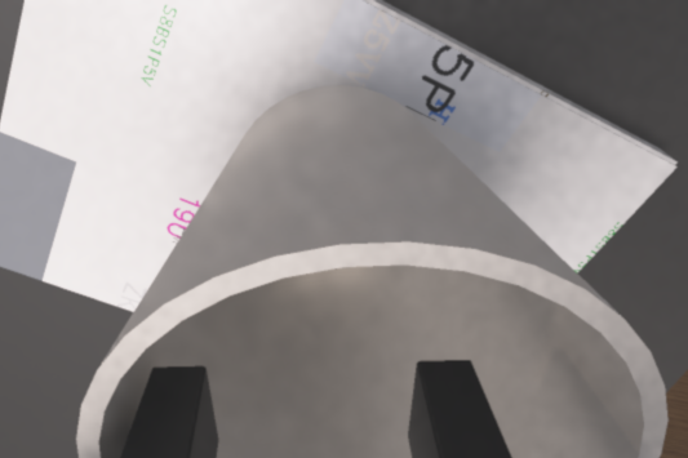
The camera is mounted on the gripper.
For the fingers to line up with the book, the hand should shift 0.03 metres to the left.
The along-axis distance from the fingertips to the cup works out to 0.05 metres.
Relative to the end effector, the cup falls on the right.
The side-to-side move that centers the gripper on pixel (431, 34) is 0.03 metres to the right.
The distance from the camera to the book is 0.14 metres.
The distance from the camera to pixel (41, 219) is 0.16 metres.
